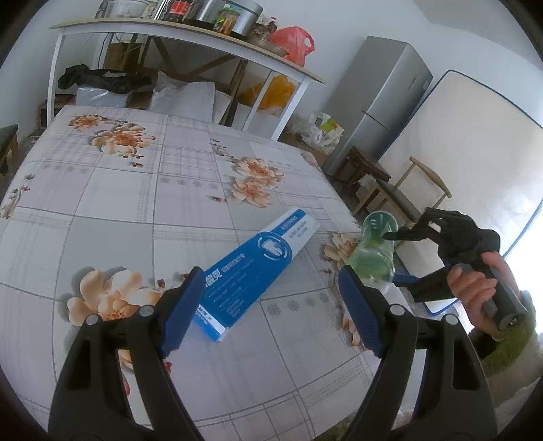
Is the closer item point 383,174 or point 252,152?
point 252,152

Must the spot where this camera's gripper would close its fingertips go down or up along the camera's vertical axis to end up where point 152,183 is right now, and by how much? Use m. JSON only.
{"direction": "up", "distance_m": 0.079}

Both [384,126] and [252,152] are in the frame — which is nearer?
[252,152]

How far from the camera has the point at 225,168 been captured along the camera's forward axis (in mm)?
354

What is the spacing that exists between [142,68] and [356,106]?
1909mm

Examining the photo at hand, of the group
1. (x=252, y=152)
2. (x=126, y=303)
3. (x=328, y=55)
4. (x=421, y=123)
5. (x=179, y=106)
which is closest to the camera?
(x=126, y=303)

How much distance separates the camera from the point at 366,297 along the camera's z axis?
0.275ft

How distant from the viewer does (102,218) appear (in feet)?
0.550

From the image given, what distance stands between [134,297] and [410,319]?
18.9cm

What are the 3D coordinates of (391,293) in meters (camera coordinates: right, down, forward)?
(0.207, 0.135, 0.302)

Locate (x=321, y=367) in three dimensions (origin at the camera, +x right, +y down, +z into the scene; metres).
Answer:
(0.048, 0.148, 0.161)

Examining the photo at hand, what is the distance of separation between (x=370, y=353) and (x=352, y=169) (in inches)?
64.82

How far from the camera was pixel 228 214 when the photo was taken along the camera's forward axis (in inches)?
10.64

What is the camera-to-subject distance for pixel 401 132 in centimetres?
160.7

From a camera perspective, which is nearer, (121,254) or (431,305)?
(121,254)

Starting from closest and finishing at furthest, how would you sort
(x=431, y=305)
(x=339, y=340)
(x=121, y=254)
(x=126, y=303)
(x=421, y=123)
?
(x=126, y=303)
(x=121, y=254)
(x=339, y=340)
(x=431, y=305)
(x=421, y=123)

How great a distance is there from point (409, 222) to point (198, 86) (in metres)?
1.518

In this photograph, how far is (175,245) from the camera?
0.198 m

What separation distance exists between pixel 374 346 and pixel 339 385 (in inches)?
5.72

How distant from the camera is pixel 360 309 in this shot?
0.083 metres

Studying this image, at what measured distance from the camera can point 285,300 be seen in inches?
8.22

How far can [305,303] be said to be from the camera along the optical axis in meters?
0.217

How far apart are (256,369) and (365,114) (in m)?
1.937

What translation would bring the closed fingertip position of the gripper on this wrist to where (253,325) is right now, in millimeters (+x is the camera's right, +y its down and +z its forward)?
(-17, 66, 41)

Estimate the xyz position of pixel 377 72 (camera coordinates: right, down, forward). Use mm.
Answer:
(960, -1311, 1398)

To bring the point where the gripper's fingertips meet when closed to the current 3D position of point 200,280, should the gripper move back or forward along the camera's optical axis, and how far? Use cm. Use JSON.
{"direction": "back", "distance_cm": 2.5}

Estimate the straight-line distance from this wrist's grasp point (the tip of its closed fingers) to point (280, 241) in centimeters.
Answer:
9.4
